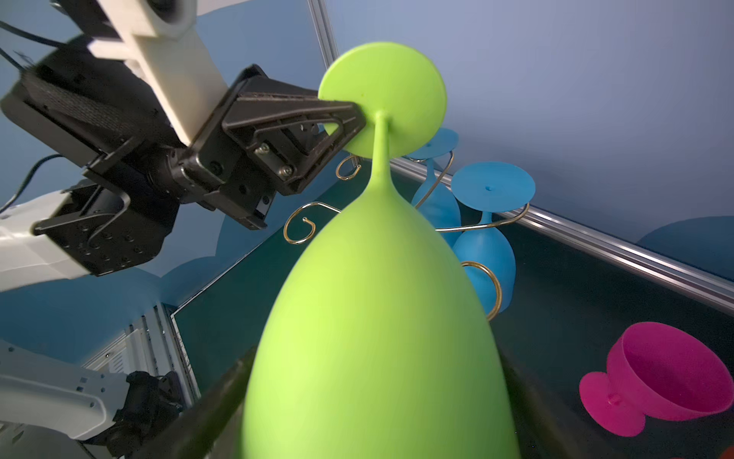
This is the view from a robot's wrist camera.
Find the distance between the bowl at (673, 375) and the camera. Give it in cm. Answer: From the viewpoint of this photo, the bowl at (673, 375) is 31.0 centimeters away.
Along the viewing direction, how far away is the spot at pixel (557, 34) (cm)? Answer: In this image, the depth of the spot at pixel (557, 34) is roughly 39.3 centimeters.
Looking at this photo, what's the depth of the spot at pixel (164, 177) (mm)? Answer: Measured from the camera, the spot at pixel (164, 177) is 184 millimeters away.
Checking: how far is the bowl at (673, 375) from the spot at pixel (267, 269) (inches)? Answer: The bowl at (673, 375) and the spot at pixel (267, 269) sit about 29.8 inches from each other.
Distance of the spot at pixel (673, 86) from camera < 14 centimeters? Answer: No
